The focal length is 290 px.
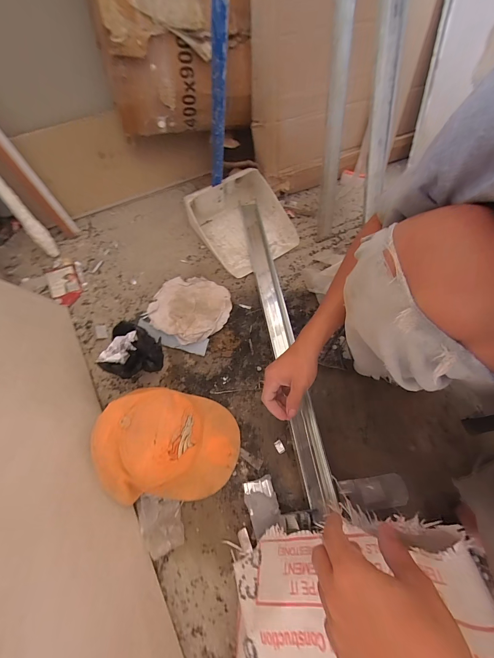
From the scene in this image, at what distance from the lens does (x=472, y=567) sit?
0.888ft

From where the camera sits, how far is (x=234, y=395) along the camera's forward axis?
581mm

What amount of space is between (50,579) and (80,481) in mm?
118

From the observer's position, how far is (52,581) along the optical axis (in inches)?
13.55

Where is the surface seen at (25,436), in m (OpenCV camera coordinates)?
(-0.313, 0.152, 0.404)

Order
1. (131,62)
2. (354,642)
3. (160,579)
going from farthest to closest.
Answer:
(131,62)
(160,579)
(354,642)

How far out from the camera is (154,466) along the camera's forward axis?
44.6 centimetres

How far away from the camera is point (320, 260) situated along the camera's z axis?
27.87 inches

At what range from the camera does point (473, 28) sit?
2.107 ft

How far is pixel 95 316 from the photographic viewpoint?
64.6 cm

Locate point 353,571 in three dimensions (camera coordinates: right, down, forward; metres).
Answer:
(0.076, 0.172, 0.203)

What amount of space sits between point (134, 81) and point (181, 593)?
922 millimetres

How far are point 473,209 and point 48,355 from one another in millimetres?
628

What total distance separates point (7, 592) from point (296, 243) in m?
0.76

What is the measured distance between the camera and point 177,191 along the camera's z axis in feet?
2.65

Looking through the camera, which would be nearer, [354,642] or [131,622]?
[354,642]

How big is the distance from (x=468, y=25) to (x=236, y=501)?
1103 millimetres

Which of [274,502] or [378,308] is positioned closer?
[378,308]

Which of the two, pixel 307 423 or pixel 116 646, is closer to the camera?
pixel 116 646

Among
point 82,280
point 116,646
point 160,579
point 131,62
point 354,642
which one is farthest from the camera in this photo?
point 82,280

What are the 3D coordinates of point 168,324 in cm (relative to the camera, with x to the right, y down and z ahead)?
(-16.7, -0.9, 60.8)

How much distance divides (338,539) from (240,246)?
640mm

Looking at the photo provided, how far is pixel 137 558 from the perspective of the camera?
443mm
